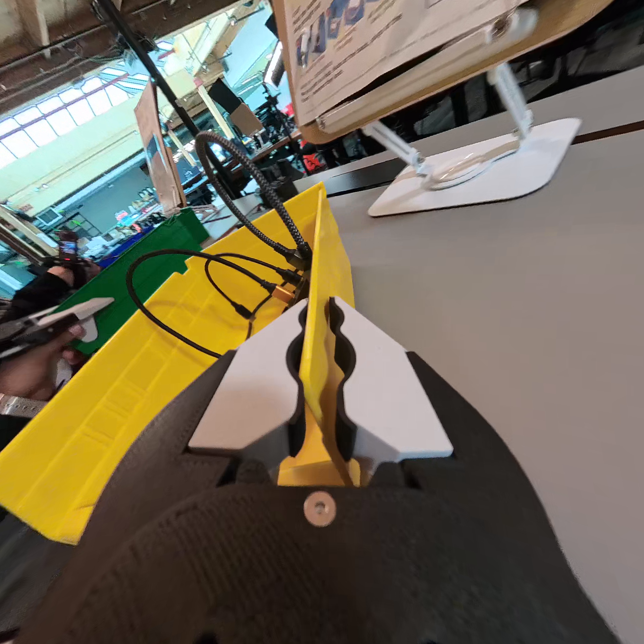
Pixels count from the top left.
Q: The yellow bin near (146, 376): less than 57 cm from camera? True or false?
A: true
Q: What's the range from the camera to point (47, 427)?
A: around 18.2 cm
Q: Camera distance of point (325, 344)?
A: around 13.0 cm
Q: What's the depth to point (472, 186)?
A: around 32.9 cm
Q: Is it the case that point (278, 47) is closer to the camera than point (590, 27)? True or false?
A: false
